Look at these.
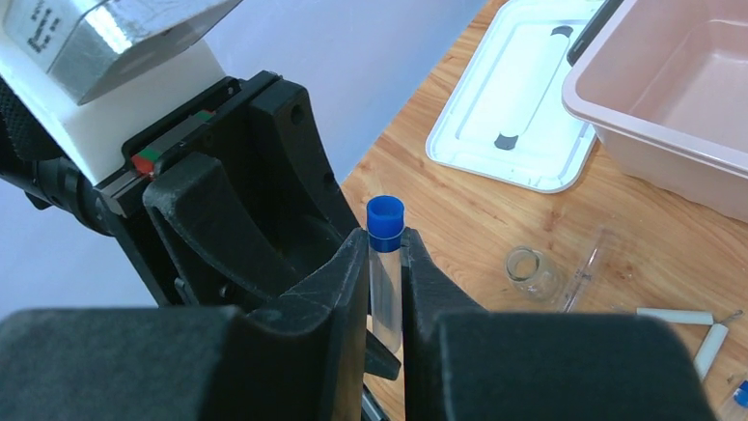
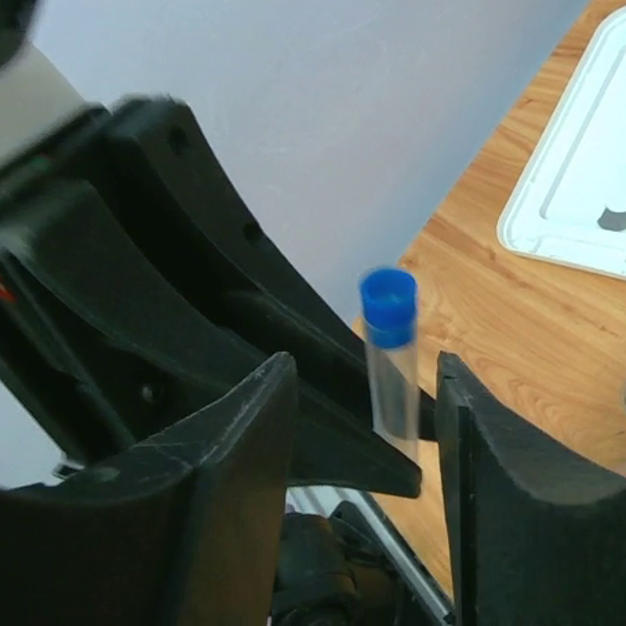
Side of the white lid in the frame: right.
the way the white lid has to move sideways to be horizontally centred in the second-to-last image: left.
